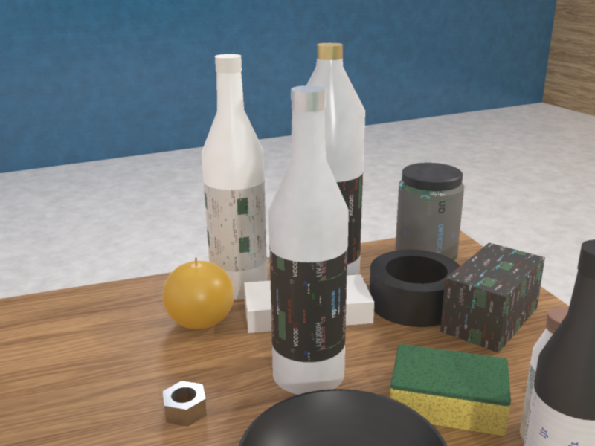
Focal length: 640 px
Euclidean the sponge near (454, 388)–the bottle near (234, 184): 343 mm.
Euclidean the nut near (181, 409)–pixel (364, 244): 454 mm.
Euclidean pixel (570, 104)–pixel (474, 359): 4536 mm.
